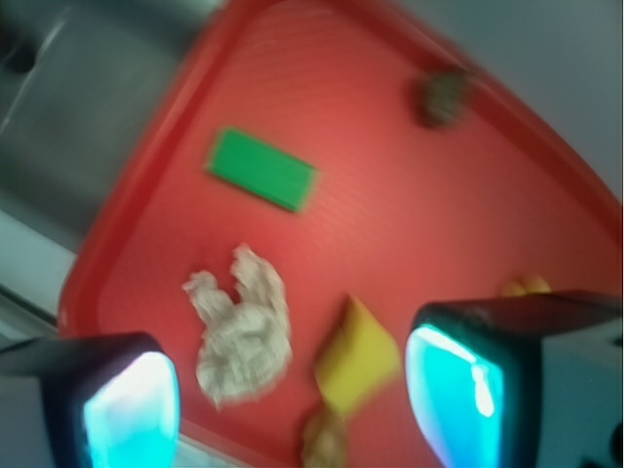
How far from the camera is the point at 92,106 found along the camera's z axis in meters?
0.197

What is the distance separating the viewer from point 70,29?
191 mm

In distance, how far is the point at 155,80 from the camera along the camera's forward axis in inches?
7.90

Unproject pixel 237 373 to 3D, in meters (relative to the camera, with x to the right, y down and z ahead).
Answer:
(-0.035, 0.081, 0.190)

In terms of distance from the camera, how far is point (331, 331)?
0.226 meters

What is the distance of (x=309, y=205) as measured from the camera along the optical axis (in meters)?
0.218

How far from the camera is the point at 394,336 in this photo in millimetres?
233

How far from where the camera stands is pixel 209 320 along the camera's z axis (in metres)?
0.202

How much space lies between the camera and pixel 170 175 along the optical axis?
20.5 cm

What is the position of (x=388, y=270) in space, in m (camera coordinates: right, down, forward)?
(0.066, 0.023, 0.229)

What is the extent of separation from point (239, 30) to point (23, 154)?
16.1 cm

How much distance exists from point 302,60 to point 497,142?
15.6cm

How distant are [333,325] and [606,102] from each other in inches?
11.58

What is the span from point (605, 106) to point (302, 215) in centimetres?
27.4

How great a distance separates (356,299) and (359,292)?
0.54 inches

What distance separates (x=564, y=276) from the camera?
250 mm

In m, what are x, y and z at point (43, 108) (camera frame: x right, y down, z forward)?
(-0.163, -0.084, 0.192)

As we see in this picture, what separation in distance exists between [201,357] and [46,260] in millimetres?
119
